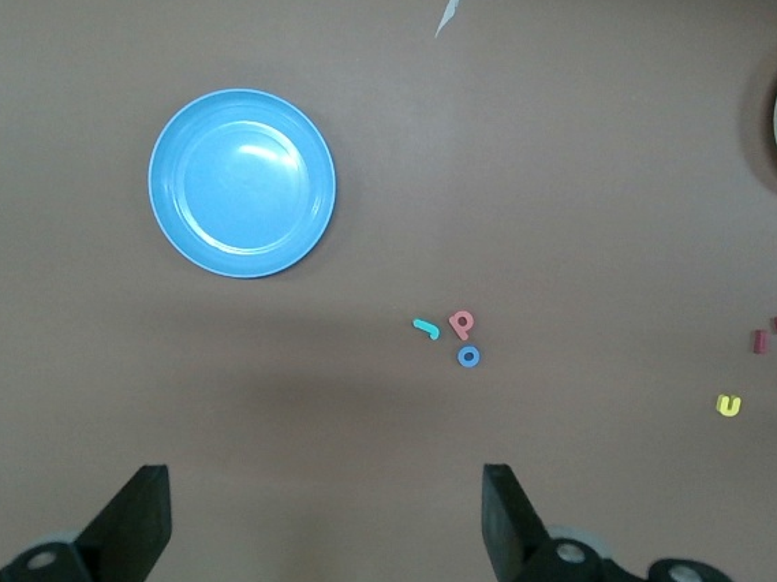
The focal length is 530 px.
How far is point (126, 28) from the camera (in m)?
0.57
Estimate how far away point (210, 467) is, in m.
0.63
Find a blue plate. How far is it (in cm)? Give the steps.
Position in the image: (242, 172)
Endpoints: (242, 89), (242, 276)
Apparent size = 276 − 89 = 187 px
True size ≈ 19.9 cm
Distance from the camera = focal length × true size / apparent size = 530 × 19.9 / 187 = 56.4 cm
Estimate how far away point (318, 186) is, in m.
0.58
